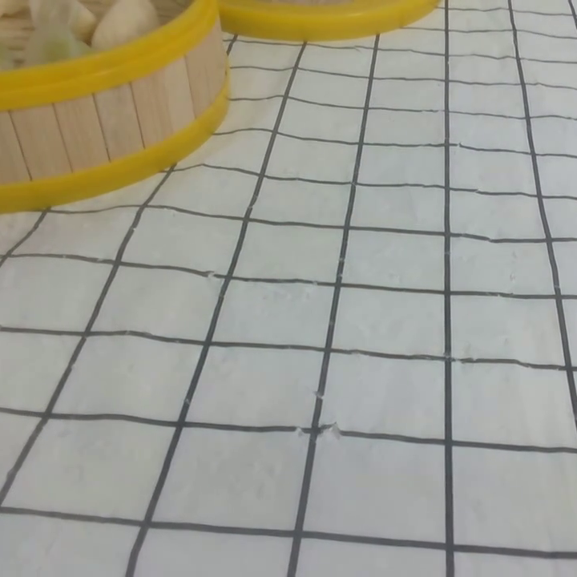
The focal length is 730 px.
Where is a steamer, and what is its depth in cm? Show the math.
Pixel: (41, 128)
Endpoints: (30, 67), (58, 204)
Apparent size = √((58 - 30)² + (204 - 67)²) = 140 px
True size ≈ 6.5 cm
Depth = focal length · true size / apparent size = 730 · 6.5 / 140 = 33.9 cm
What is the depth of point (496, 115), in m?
0.433
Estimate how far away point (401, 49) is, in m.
0.495
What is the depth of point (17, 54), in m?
0.420
